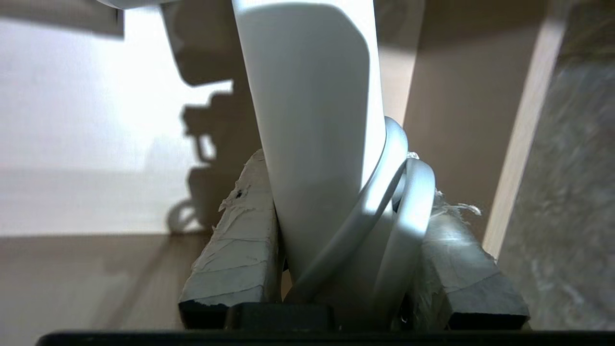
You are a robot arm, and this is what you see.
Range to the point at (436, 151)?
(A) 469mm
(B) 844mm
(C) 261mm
C
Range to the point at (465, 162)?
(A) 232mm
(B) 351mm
A
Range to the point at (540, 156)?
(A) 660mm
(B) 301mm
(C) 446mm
B
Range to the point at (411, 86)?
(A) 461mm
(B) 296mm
B
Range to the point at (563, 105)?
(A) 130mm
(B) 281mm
B
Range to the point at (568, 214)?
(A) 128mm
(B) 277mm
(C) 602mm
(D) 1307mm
B
